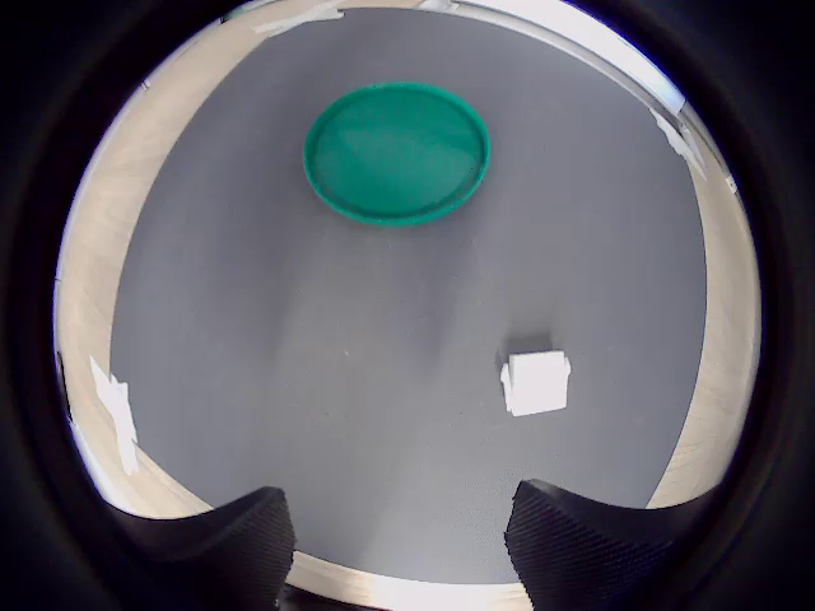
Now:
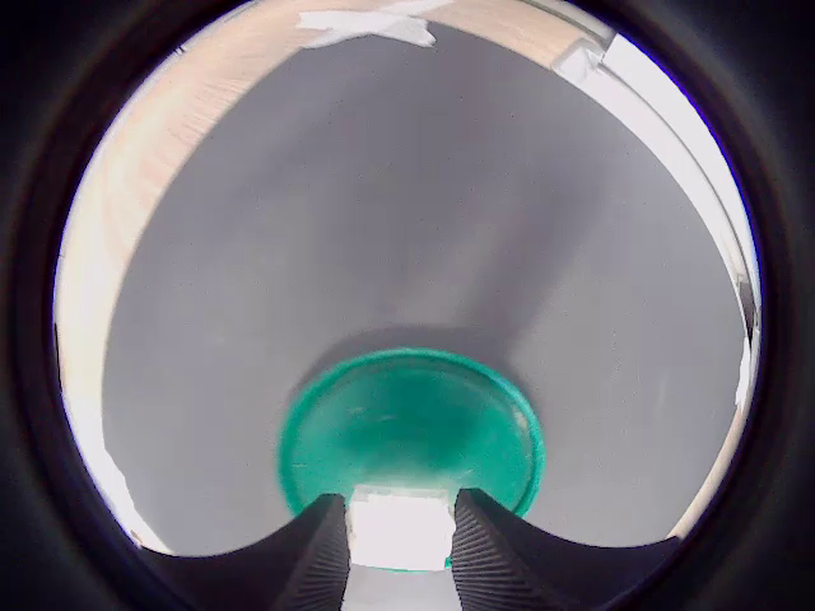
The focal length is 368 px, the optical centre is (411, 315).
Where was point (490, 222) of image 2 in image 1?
[396, 51]
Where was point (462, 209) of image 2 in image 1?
[380, 51]
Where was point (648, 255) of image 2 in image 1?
[496, 49]
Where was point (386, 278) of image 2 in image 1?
[350, 75]
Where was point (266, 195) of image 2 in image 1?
[276, 76]
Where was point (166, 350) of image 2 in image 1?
[206, 165]
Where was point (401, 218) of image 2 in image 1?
[352, 59]
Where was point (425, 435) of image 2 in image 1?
[393, 112]
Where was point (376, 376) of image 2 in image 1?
[356, 98]
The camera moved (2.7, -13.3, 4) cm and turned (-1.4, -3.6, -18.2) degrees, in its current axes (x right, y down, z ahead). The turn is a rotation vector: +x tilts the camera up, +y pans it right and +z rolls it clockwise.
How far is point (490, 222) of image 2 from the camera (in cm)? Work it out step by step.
Same point in image 1: (396, 51)
Lens distortion: too large to triangulate
Depth by eye ~ 10.9 cm
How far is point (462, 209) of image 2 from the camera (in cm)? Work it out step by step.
Same point in image 1: (380, 51)
Lens distortion: too large to triangulate
Depth by eye ~ 11.0 cm
